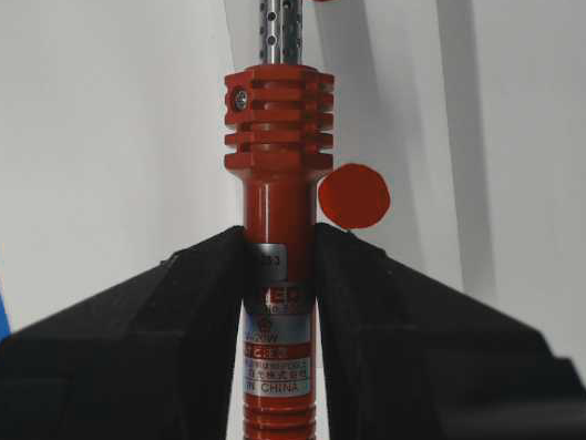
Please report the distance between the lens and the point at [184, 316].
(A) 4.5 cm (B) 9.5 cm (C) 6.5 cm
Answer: (B)
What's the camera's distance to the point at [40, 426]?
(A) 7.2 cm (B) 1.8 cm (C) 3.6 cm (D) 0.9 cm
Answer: (A)
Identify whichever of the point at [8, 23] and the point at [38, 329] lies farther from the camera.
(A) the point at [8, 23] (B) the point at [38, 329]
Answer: (A)
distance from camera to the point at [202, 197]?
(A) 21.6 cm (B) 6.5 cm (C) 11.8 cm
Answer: (A)
